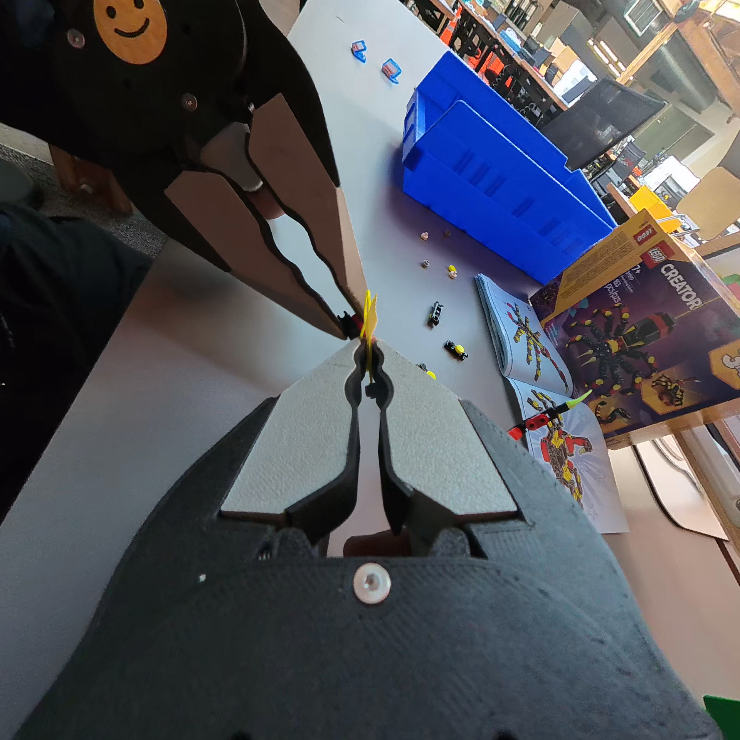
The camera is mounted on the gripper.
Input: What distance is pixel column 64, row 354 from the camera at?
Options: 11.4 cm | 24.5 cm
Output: 24.5 cm
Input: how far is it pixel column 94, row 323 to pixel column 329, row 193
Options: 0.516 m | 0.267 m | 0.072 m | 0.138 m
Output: 0.267 m
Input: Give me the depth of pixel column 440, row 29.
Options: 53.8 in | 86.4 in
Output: 86.4 in
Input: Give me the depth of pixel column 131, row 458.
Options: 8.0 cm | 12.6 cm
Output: 12.6 cm
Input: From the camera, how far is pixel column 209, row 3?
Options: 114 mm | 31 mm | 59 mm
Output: 114 mm
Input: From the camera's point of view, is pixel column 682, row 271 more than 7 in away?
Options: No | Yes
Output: Yes
